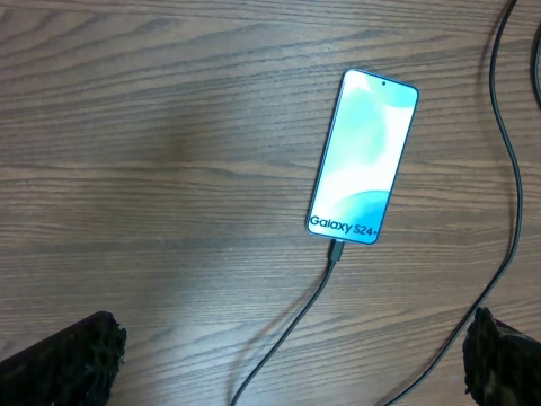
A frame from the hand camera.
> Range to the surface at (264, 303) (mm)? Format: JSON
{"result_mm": 375}
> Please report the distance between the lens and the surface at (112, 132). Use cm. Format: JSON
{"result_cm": 32.6}
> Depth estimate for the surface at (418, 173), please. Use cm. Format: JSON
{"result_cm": 36.1}
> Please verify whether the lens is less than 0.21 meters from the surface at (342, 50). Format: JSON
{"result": false}
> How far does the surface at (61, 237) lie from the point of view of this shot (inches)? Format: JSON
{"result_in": 13.4}
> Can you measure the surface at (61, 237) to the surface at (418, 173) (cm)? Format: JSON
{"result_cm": 34.3}
